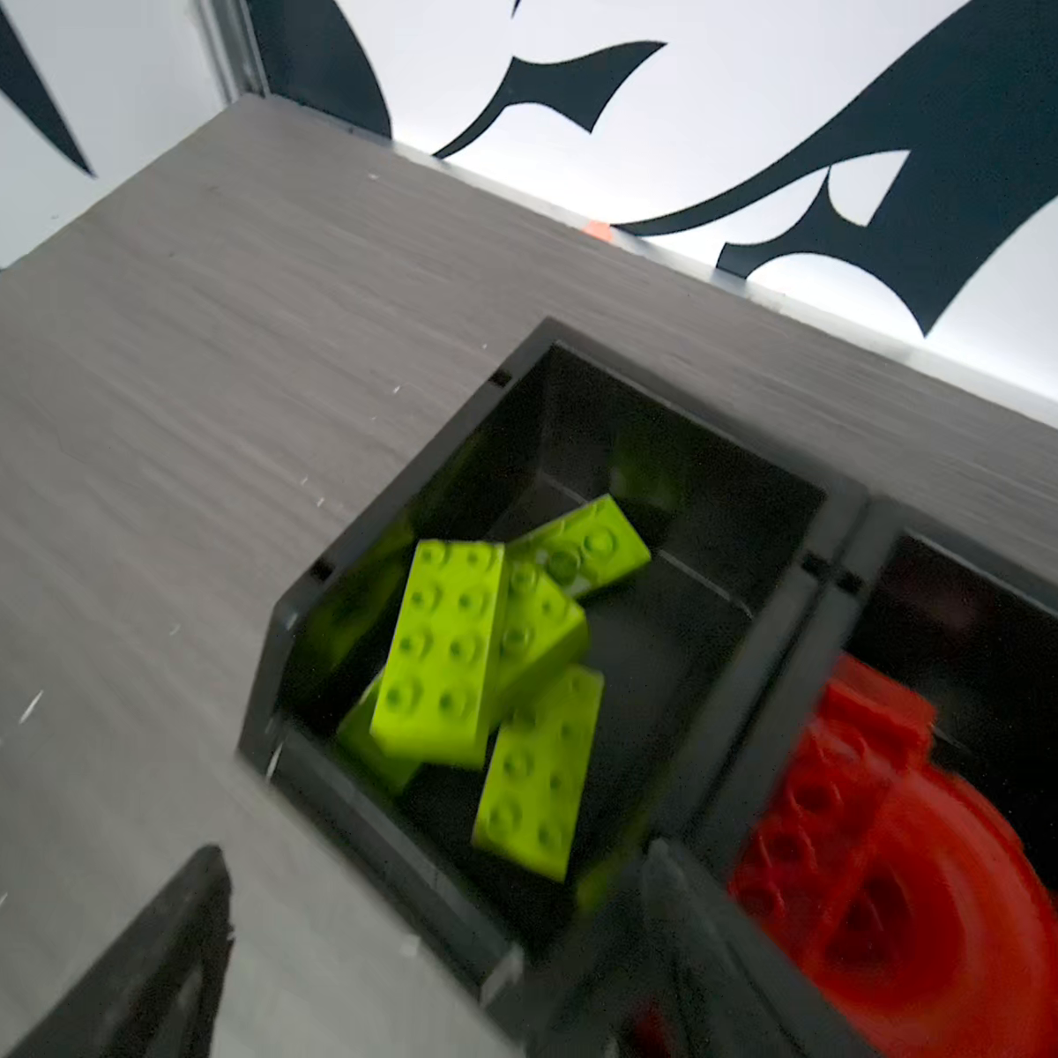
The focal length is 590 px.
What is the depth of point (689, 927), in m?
0.085
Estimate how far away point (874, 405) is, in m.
0.295
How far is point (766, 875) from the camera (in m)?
0.164
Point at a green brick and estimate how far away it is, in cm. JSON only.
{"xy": [535, 780], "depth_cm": 20.3}
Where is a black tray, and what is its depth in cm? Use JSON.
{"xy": [570, 428], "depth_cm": 24.4}
